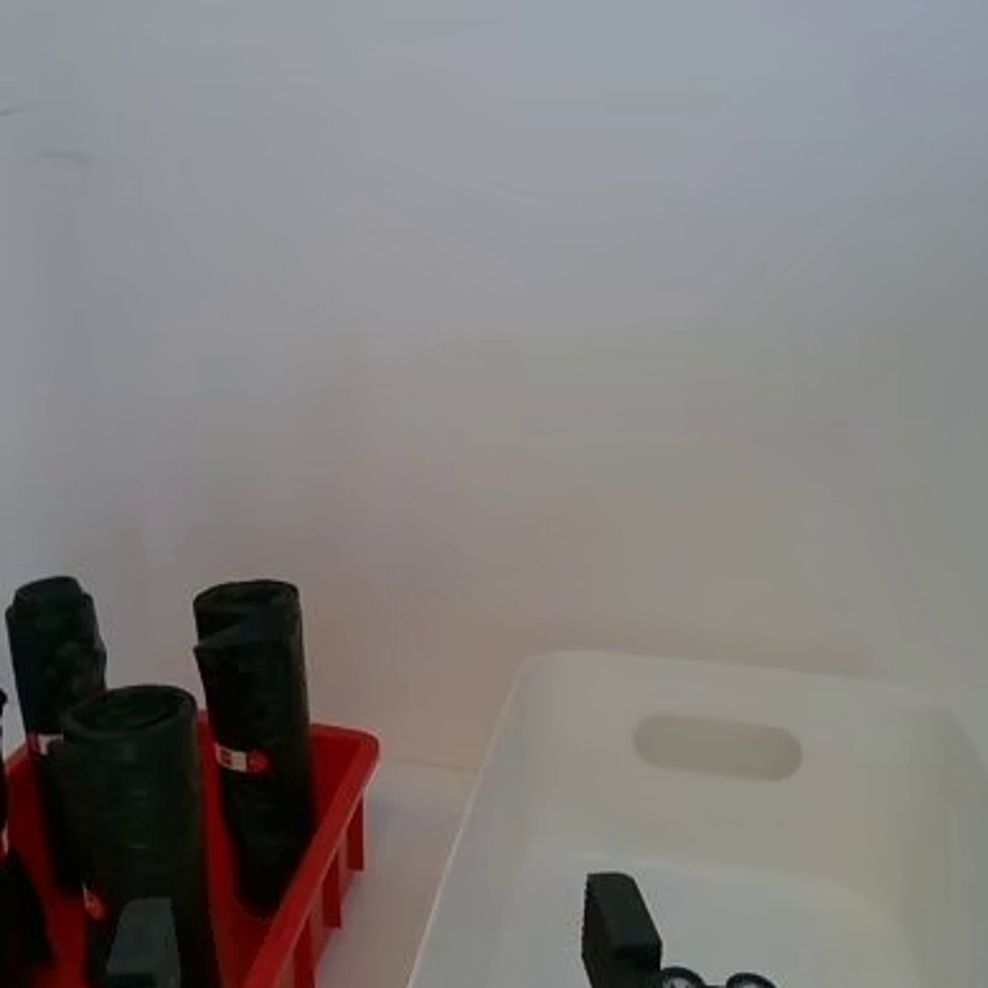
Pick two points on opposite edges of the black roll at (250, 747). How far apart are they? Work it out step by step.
True span ≈ 4.2 cm
Endpoints: (217, 750), (308, 743)
Apparent span = √((308 - 217)² + (750 - 743)²) = 91 px
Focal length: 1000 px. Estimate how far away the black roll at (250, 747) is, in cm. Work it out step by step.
Depth = focal length · true span / apparent span = 1000 · 4.2 / 91 = 46.2 cm
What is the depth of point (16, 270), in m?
0.58
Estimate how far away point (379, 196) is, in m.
0.51
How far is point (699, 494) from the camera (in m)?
0.52
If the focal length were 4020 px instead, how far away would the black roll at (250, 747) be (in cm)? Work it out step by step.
Depth = focal length · true span / apparent span = 4020 · 4.2 / 91 = 185.5 cm
